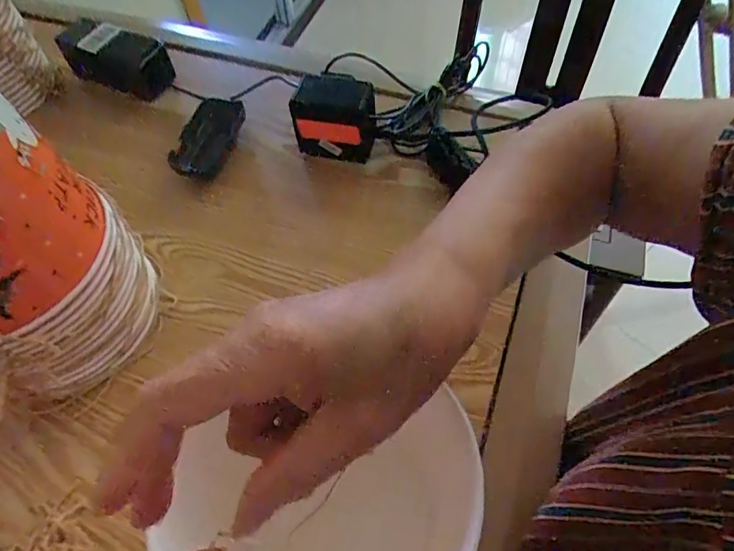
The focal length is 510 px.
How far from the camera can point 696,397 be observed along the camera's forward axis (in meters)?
0.284

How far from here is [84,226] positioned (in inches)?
14.24

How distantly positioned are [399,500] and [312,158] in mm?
351

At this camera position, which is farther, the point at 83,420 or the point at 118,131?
the point at 118,131

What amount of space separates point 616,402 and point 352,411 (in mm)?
243

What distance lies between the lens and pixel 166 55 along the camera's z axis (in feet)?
2.032

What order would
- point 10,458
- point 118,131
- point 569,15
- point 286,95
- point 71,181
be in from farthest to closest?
point 569,15
point 118,131
point 286,95
point 10,458
point 71,181

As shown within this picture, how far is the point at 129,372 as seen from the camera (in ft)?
1.403

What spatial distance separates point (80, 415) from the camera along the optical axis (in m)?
0.410

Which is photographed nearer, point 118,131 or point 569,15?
point 118,131

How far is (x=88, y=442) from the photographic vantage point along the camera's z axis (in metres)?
0.396

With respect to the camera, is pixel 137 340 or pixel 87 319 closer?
pixel 87 319

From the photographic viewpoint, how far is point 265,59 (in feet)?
2.280

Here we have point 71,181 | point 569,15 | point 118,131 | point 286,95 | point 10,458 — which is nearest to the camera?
point 71,181

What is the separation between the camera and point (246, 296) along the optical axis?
18.34 inches

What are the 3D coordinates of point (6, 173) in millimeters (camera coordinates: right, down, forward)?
(-210, -60, 299)

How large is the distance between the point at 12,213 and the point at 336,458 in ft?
0.843

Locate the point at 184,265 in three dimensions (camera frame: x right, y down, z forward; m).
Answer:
(-0.175, -0.009, 0.491)

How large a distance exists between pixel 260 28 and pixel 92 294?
91.92 inches

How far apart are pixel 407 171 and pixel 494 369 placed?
0.723 ft

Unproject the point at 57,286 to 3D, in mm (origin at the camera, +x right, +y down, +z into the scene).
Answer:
(-211, 8, 350)

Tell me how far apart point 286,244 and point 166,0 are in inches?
44.43

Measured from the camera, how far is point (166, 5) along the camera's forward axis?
1.306 metres
